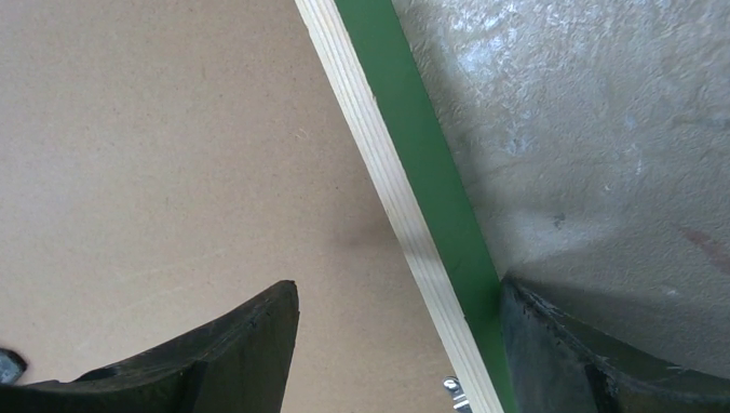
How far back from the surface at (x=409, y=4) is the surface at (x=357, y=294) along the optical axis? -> Roughly 0.047 m
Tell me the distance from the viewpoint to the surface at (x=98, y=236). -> Roughly 0.231 m
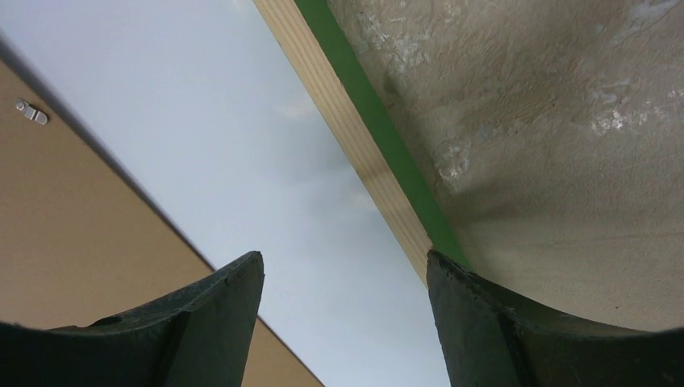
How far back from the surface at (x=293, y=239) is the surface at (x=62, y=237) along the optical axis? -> Roughly 0.047 m
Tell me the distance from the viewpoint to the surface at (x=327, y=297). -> Roughly 0.232 m
